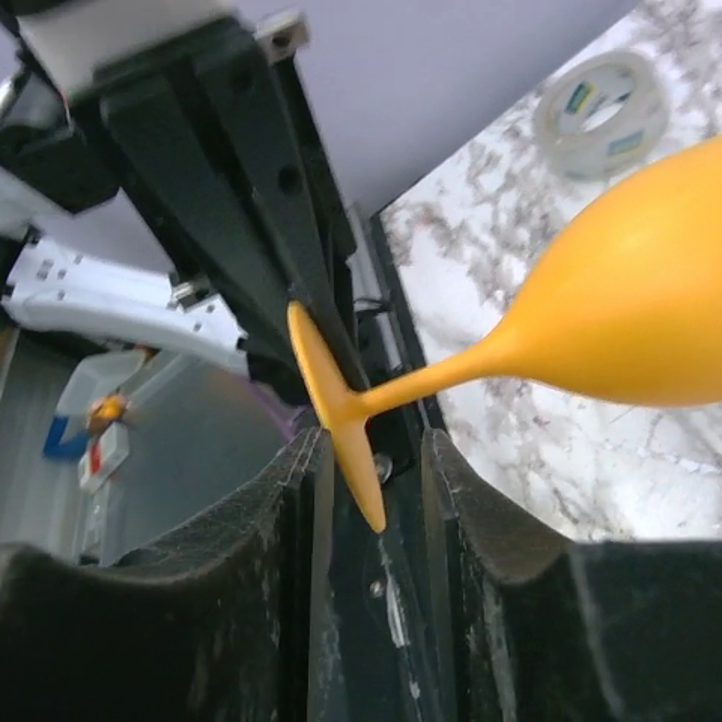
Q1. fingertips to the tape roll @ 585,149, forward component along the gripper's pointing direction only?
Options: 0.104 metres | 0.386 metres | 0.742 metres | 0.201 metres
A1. 0.386 metres

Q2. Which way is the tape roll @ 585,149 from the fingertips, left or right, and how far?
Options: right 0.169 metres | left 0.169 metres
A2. right 0.169 metres

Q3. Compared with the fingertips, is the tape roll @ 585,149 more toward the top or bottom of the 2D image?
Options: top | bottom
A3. top

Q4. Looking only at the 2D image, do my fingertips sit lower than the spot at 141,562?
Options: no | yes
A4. no

